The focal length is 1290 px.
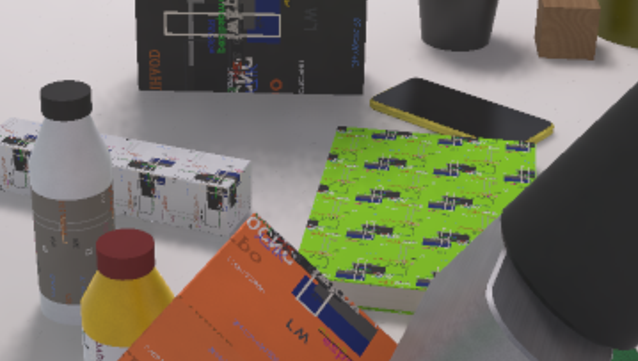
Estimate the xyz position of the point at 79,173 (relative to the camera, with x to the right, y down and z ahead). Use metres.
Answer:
(-0.140, -0.004, 0.750)

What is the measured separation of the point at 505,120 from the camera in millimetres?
1055

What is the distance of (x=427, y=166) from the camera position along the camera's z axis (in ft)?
3.13

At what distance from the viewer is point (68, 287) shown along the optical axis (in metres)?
0.78

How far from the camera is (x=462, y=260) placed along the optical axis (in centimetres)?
54.0

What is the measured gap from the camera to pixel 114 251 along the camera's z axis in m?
0.65

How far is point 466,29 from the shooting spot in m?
1.19

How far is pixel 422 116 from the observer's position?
1.06 metres

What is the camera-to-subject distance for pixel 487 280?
1.513 feet

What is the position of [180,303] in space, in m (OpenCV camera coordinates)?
(-0.054, 0.048, 0.505)

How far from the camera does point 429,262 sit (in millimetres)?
837

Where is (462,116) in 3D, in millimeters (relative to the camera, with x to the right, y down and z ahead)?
(116, -52, 1060)
